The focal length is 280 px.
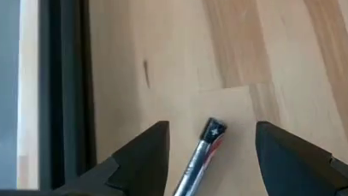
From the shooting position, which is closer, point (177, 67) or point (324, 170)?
point (324, 170)

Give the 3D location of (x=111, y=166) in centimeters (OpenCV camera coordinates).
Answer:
(-1.5, 1.7, 7.0)

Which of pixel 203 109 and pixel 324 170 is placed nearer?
pixel 324 170

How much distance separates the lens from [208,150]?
0.13m

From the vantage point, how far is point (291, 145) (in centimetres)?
8.1

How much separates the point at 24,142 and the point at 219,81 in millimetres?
104

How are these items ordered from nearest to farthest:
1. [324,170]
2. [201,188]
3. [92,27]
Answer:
[324,170], [201,188], [92,27]

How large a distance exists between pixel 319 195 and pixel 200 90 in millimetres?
88

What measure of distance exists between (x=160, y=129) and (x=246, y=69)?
0.07m

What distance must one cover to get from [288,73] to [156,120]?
7.3cm

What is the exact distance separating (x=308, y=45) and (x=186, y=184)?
95 millimetres

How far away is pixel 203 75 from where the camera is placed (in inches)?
5.75

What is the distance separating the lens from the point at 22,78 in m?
0.15

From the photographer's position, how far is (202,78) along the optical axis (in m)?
0.15

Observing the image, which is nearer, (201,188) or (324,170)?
(324,170)

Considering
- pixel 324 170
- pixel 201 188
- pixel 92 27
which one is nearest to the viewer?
pixel 324 170

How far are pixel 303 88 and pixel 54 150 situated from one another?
128 mm

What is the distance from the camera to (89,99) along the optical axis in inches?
5.98

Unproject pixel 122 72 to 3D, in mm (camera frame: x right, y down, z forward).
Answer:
(-28, -14, 153)

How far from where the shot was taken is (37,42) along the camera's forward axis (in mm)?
152

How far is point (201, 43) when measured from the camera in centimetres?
15.0

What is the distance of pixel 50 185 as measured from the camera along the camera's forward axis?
0.447 ft

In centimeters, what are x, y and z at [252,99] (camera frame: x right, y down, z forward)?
(4.0, 0.1, 14.0)
